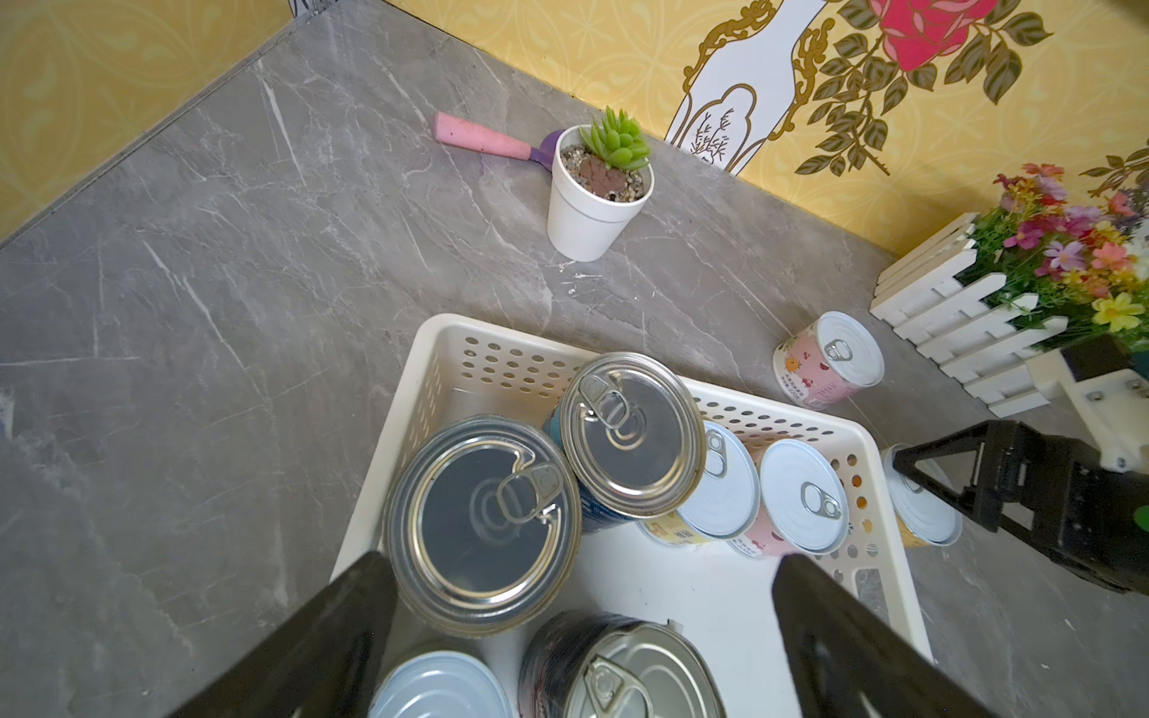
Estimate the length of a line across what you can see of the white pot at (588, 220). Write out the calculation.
Real size: about 7.3 cm
Edge pixels: (552, 180), (628, 222)
Size in the image = sqrt((628 - 552)^2 + (222 - 180)^2) = 87 px
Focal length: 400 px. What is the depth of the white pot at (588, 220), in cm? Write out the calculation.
Distance = focal length * real size / size in the image = 400 * 7.3 / 87 = 33.6 cm
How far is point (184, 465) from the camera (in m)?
0.24
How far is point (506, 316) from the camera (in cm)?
35.6
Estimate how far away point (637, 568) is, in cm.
29.3
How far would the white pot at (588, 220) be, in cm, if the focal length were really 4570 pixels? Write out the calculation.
Distance = focal length * real size / size in the image = 4570 * 7.3 / 87 = 383.5 cm
